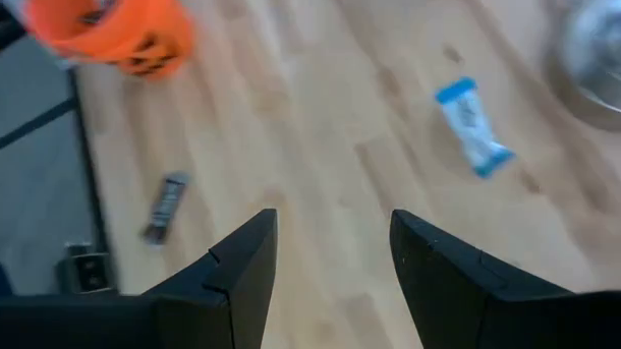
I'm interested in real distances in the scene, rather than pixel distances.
The distance separating pixel (258, 260) and pixel (409, 140) is roughly 27 centimeters.
The Euclidean distance from pixel (236, 326) to pixel (361, 266) measures 27 centimeters.
The distance separating pixel (417, 295) and pixel (94, 281) is roughly 39 centimeters.
Of pixel (417, 295) and pixel (94, 281), the camera is closer to pixel (417, 295).
Judging by eye, pixel (258, 260) is 8 centimeters from the camera.
The estimated depth of pixel (236, 326) from the camera is 6 centimeters.
